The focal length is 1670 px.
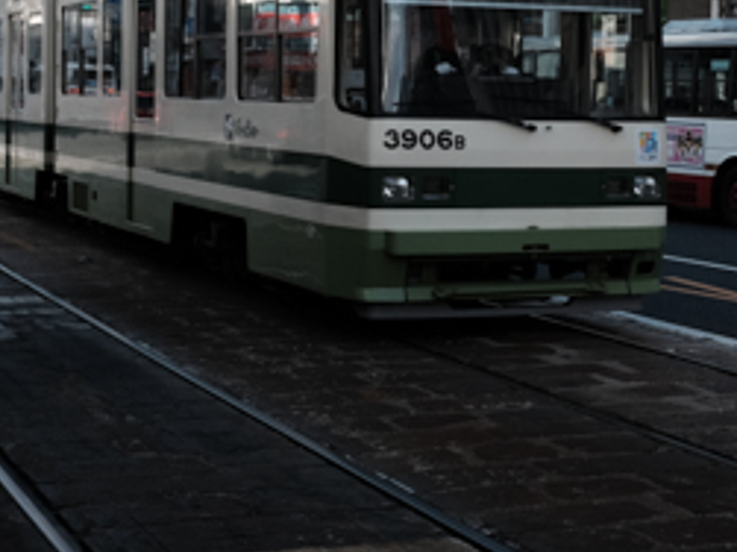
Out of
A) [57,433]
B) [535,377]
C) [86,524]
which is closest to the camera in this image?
[86,524]

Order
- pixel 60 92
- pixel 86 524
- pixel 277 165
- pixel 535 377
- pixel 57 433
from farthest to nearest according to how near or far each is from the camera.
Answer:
1. pixel 60 92
2. pixel 277 165
3. pixel 535 377
4. pixel 57 433
5. pixel 86 524

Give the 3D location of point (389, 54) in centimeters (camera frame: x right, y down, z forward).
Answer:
(12, -130, 977)

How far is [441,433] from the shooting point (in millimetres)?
7706

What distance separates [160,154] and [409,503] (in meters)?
7.47

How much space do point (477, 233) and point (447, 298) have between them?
0.44m

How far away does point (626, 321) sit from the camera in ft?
37.8

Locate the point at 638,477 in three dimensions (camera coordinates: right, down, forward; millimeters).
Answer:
(1102, 819, 6835)

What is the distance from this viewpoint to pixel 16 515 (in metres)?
6.32

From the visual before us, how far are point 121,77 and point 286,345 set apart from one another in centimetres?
499

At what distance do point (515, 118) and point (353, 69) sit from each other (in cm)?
103

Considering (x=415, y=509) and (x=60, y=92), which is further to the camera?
(x=60, y=92)

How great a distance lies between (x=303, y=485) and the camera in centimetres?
672

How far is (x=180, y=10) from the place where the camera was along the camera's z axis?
1297cm

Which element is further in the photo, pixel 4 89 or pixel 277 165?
pixel 4 89

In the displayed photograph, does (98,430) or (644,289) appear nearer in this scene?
(98,430)

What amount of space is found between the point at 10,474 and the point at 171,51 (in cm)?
670

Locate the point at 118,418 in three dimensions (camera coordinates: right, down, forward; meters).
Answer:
(-1.17, 0.67, 8.02)

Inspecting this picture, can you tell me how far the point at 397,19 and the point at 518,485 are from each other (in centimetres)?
384

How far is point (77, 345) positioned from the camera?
33.2 ft

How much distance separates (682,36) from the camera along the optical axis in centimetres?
2196

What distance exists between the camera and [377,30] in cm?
971

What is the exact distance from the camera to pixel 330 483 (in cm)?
676
